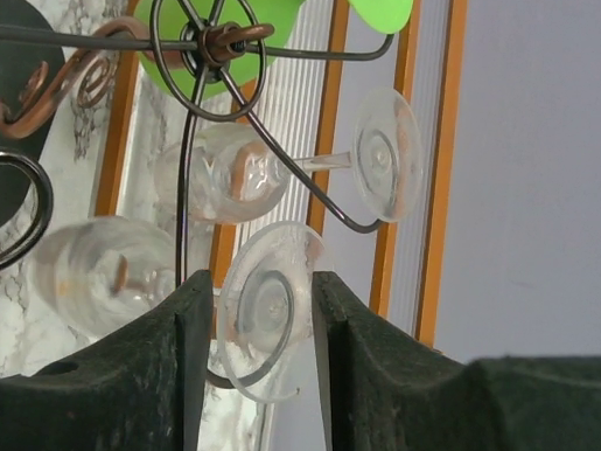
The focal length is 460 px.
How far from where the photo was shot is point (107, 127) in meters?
0.468

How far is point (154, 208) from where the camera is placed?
51.9 cm

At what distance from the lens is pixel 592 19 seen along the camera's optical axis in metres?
0.522

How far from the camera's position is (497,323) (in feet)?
1.754

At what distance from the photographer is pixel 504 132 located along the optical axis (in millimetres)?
563

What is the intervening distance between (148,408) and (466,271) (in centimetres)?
54.4

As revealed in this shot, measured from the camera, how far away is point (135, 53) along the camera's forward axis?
462 millimetres

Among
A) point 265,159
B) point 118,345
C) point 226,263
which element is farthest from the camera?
point 226,263

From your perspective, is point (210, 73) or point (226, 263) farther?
point (226, 263)

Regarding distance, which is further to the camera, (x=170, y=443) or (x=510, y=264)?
(x=510, y=264)

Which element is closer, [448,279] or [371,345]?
[371,345]

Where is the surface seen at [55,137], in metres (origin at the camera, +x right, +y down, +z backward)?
(-0.235, -0.084, -0.428)

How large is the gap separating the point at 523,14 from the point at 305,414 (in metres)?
0.609

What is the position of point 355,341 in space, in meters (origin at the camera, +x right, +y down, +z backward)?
(0.010, 0.022, -0.089)

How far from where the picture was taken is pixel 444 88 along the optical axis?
41.2 centimetres

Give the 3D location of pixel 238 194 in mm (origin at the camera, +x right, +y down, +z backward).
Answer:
(-40, -20, -294)

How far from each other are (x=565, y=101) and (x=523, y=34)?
106 mm

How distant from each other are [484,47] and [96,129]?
1.590 ft

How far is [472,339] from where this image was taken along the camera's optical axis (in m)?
0.550

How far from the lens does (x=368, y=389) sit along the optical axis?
0.208 ft

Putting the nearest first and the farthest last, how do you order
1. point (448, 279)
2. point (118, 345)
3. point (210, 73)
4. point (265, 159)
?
1. point (118, 345)
2. point (210, 73)
3. point (265, 159)
4. point (448, 279)

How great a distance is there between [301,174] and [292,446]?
58.6 centimetres

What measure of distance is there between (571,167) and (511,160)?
6.4 centimetres
